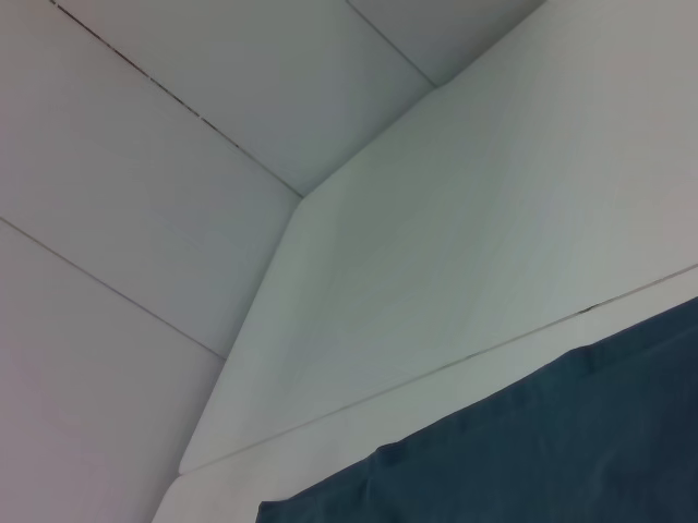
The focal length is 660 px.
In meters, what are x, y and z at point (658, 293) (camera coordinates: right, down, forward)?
(0.191, 0.018, 0.422)

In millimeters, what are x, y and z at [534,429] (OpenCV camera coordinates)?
(118, 109, 436)

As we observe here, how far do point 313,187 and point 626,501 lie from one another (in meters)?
0.989

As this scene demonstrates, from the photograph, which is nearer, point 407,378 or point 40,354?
point 407,378

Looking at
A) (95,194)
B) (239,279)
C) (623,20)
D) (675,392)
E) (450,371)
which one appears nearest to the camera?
(675,392)

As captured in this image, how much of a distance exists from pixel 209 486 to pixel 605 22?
2.319 feet

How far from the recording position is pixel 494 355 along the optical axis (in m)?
0.518

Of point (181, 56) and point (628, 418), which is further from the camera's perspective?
point (181, 56)

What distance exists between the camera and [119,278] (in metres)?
1.019

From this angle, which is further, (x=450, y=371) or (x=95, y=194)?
(x=95, y=194)

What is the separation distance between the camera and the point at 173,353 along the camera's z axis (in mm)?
1041

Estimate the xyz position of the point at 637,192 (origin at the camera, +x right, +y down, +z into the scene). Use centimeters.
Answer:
(21.1, -5.4, 49.8)

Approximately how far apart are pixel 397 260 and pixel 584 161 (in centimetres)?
25.8

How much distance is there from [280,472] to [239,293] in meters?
0.504

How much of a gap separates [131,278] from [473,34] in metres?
0.633

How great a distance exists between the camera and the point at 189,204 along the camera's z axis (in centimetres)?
113.8

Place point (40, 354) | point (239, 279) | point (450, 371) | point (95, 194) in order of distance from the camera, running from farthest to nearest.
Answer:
point (239, 279), point (95, 194), point (40, 354), point (450, 371)

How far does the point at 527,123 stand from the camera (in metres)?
0.717

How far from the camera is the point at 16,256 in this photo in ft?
3.056

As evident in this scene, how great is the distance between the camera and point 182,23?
1.049 metres

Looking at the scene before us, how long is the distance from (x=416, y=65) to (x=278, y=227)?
40.6 cm

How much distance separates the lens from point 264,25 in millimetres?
1020

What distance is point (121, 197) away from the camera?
1059 mm
